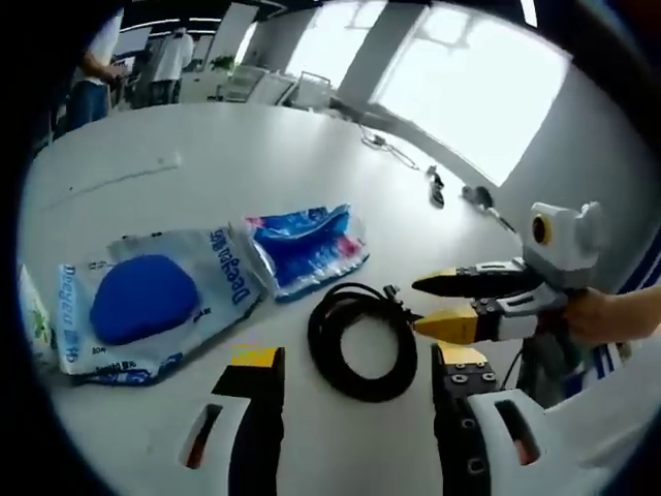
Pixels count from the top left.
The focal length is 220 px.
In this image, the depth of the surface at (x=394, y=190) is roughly 515 millimetres.
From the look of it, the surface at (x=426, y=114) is 1862 millimetres from the camera.
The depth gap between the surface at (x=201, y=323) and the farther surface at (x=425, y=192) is 501 millimetres.
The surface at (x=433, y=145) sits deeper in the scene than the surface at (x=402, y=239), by 1515 millimetres.
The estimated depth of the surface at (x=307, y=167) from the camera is 408 millimetres.
